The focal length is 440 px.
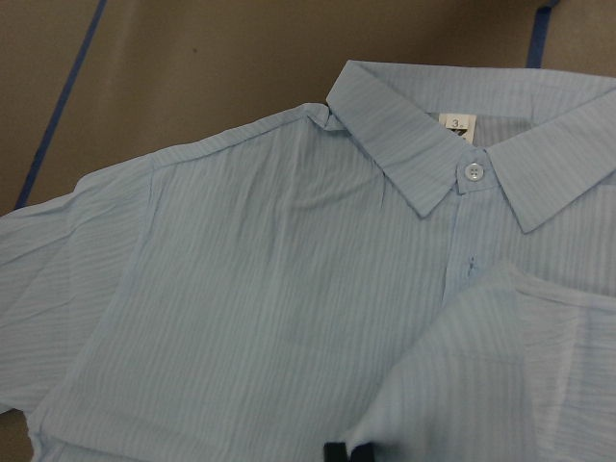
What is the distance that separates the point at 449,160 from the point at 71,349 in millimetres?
312

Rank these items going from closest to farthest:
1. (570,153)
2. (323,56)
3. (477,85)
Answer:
(570,153) < (477,85) < (323,56)

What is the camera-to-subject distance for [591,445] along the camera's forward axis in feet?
0.818

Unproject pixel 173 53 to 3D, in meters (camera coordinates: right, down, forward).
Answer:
(-0.120, -0.157, 0.395)

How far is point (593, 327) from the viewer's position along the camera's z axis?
26.6cm

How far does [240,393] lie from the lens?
11.70 inches

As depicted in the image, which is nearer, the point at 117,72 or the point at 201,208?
the point at 201,208

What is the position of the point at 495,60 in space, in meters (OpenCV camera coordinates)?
(0.137, -0.125, 0.327)

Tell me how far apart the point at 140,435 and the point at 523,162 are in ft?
1.045

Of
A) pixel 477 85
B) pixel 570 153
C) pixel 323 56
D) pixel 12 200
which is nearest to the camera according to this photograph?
pixel 570 153

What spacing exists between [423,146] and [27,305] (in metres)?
0.334

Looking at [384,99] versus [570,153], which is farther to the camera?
[384,99]

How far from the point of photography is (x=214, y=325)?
1.040 ft

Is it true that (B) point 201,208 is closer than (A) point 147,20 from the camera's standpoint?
Yes

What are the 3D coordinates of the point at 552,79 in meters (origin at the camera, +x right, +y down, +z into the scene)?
(0.171, -0.105, 0.311)

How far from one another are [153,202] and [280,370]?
0.167 m

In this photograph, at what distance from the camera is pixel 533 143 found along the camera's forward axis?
302mm

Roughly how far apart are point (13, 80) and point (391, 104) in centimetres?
36.6

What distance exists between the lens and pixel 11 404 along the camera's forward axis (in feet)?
1.098

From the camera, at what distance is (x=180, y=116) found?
375 mm

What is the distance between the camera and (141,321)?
330 mm

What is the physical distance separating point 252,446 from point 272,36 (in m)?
0.316

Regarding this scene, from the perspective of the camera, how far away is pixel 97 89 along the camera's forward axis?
0.403 metres
